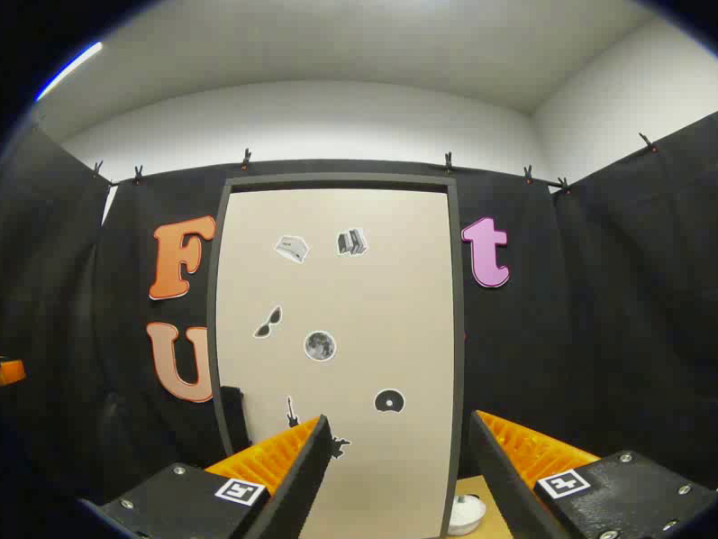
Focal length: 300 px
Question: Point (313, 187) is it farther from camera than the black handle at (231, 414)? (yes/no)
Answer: Yes

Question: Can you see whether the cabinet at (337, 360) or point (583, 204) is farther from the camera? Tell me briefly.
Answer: Point (583, 204) is the farther one.

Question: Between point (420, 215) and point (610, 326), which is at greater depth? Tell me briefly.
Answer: Point (610, 326) is more distant.

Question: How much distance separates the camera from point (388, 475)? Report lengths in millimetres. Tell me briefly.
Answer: Point (388, 475) sits about 365 millimeters away.

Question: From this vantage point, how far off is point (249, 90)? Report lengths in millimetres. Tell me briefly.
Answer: The depth is 1394 millimeters.

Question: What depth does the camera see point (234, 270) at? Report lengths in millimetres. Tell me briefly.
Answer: 434 millimeters, roughly.

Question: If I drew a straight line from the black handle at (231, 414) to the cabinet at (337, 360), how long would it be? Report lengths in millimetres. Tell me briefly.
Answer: approx 198 millimeters

